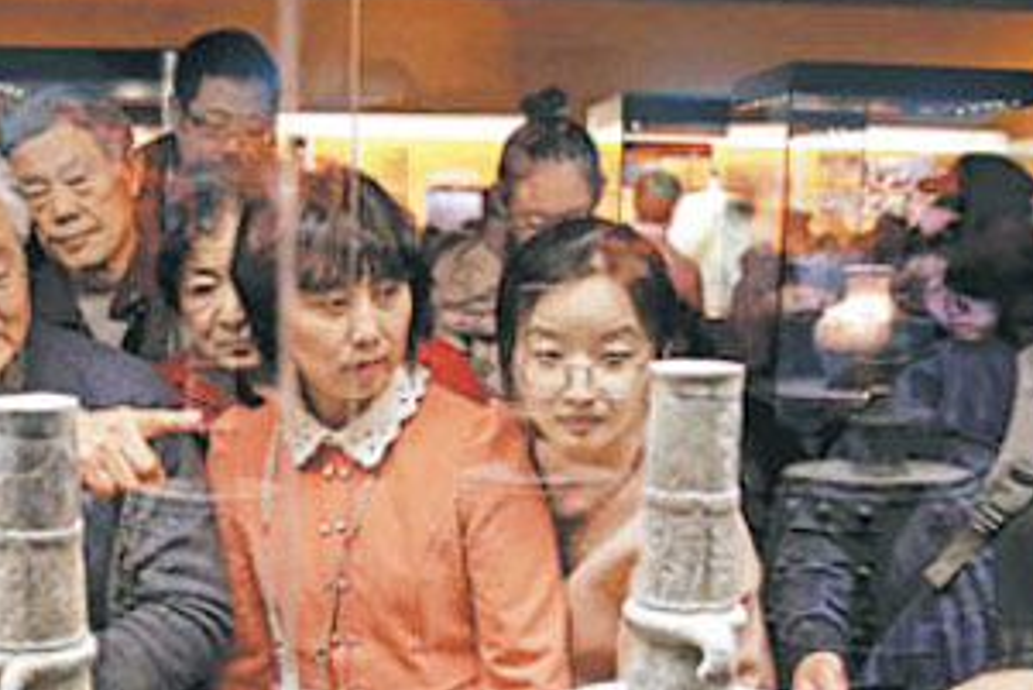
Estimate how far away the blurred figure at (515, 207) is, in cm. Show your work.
Edges: (573, 116), (430, 370)
Real span ≈ 35.3 cm
Span in pixels = sqrt((573 - 430)^2 + (370 - 116)^2) = 291 px
Focal length ≈ 1510 px
Depth = focal length * real span / span in pixels = 1510 * 35.3 / 291 = 183.2 cm
